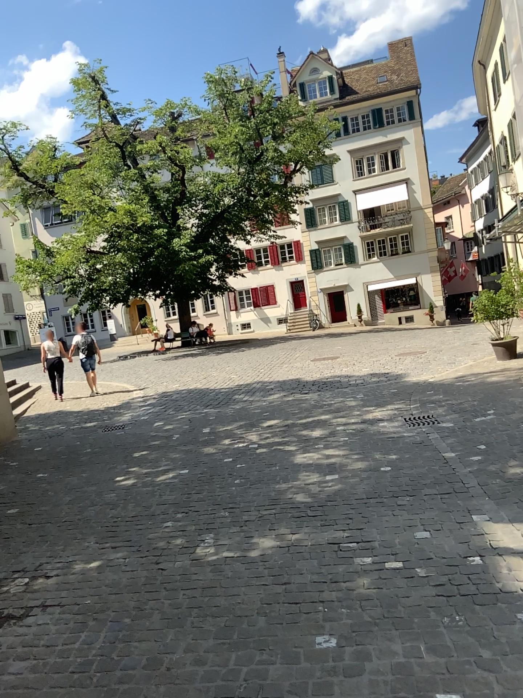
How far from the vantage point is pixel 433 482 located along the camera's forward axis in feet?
14.8

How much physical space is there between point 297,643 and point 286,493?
6.91ft

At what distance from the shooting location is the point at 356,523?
3891 mm

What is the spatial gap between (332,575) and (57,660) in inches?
56.6

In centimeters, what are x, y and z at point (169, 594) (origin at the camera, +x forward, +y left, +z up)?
(318, 51, -136)

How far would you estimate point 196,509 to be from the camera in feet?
14.9

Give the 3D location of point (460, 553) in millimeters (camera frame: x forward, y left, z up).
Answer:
(3273, -1115, -1163)

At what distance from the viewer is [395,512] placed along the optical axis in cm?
401

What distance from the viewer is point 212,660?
2.55 m

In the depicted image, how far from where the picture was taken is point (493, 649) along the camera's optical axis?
238 centimetres

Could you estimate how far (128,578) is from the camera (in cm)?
346

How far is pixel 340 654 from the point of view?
2475 millimetres

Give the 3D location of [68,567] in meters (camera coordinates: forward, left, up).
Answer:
(3.72, 1.25, -1.41)

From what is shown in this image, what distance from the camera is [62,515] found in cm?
476
